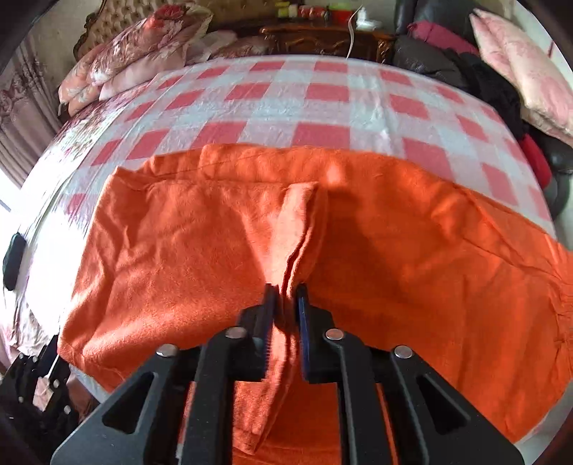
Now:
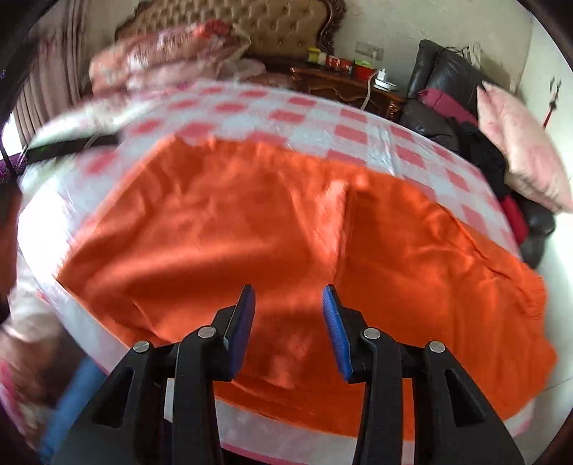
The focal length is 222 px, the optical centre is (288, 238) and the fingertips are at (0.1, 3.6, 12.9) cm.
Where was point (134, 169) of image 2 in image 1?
[89, 222]
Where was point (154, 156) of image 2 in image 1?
[103, 200]
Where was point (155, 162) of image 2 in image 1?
[101, 210]
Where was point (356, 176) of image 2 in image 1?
[325, 169]
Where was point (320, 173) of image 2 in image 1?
[275, 176]
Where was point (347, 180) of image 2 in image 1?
[312, 179]
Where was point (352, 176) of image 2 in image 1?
[319, 171]
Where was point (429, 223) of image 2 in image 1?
[437, 218]
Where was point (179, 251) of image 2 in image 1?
[137, 320]
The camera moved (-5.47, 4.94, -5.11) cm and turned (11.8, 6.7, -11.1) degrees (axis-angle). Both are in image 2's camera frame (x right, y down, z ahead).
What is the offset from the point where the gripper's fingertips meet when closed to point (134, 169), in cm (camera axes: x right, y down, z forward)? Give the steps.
Match in image 1: (89, 222)
Lens distortion: too large to triangulate
Estimated depth ≈ 19.6 cm
Right of the camera ≈ -17.3 cm
Down from the camera ≈ -7.7 cm
From the fingertips = (right, down, depth) - fingertips = (-17.3, -7.7, 19.6) - (0.1, 3.6, 12.9) = (-17.4, -11.3, 6.7) cm
Between the fingers? no
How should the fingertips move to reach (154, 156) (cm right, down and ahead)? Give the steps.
Match in image 1: (103, 200)
Lens distortion: too large to triangulate
Estimated depth ≈ 20.8 cm
Right of the camera ≈ -15.4 cm
Down from the camera ≈ -9.4 cm
From the fingertips = (right, down, depth) - fingertips = (-15.4, -9.4, 20.8) - (0.1, 3.6, 12.9) = (-15.5, -13.0, 7.9) cm
Between the fingers? no
